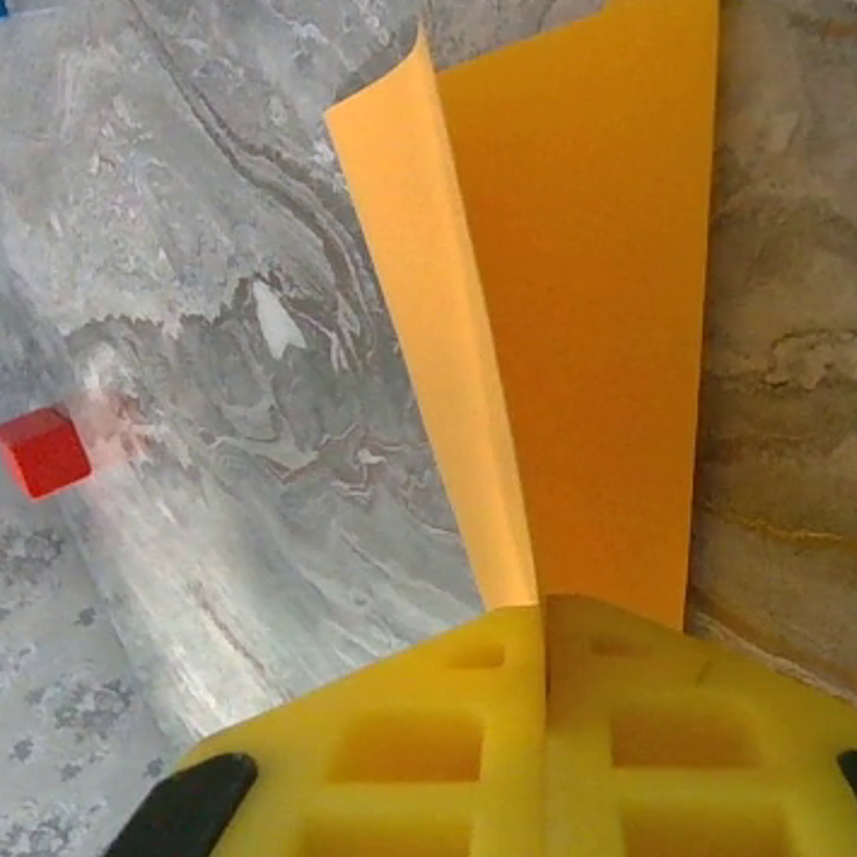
does the gripper need to shift left to line up with the small red block
=> Yes
Looking at the wrist feed, should the fingers be moved up or down to point at the orange-yellow paper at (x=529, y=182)?
=> Up
Distance the end effector must still advance to come level with the small red block?
=> Approx. 0.314 m
